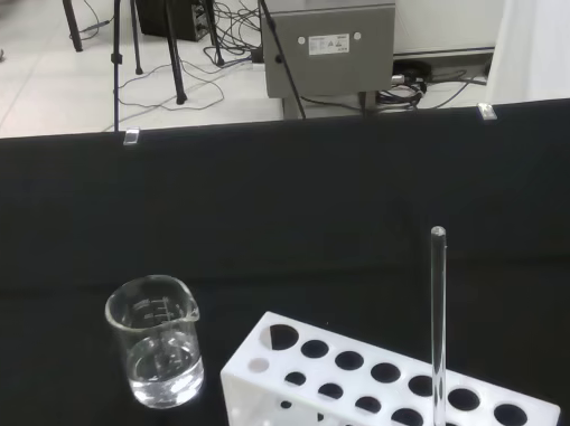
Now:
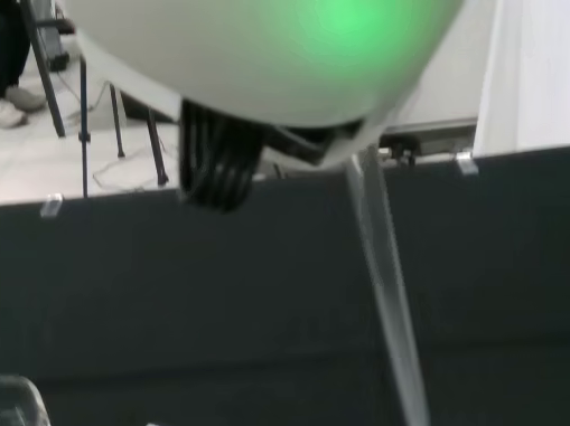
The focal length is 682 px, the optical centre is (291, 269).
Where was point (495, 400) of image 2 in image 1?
[504, 305]
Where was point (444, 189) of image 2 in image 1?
[467, 132]
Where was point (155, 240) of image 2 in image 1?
[224, 170]
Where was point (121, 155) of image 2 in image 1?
[139, 72]
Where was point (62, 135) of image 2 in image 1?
[79, 49]
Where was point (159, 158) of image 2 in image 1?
[179, 76]
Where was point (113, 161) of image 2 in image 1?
[132, 78]
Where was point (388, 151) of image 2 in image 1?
[401, 78]
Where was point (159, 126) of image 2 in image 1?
[178, 44]
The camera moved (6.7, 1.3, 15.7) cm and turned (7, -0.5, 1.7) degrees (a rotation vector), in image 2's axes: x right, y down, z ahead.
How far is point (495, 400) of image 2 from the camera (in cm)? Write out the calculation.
Same point in image 1: (504, 305)
Lens distortion: small
Corrected for the turn = (504, 305) rotated by (-7, 0.5, -1.7) degrees = (516, 383)
Parallax in x = 516 - 495 = 21 px
Pixels from centre = 516 - 291 = 225 px
Depth = (focal length * move right - pixels from centre * move ahead) / parallax = (682 * 6.7 - 225 * 15.7) / 21 = (4569.4 - 3532.5) / 21 = 1036.9 / 21 = 49.4 cm
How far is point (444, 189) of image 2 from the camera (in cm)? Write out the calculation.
Same point in image 1: (467, 132)
Lens distortion: small
Corrected for the turn = (467, 132) rotated by (-7, 0.5, -1.7) degrees = (467, 212)
Parallax in x = 467 - 444 = 23 px
Pixels from centre = 467 - 291 = 176 px
Depth = (focal length * move right - pixels from centre * move ahead) / parallax = (682 * 6.7 - 176 * 15.7) / 23 = (4569.4 - 2763.2) / 23 = 1806.2 / 23 = 78.5 cm
